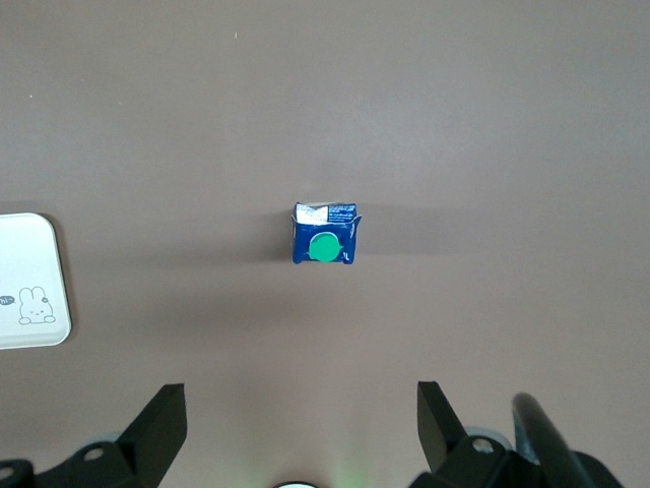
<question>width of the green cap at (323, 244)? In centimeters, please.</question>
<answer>3.5 cm</answer>
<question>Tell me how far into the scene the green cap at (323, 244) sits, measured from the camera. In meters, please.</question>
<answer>0.426 m</answer>
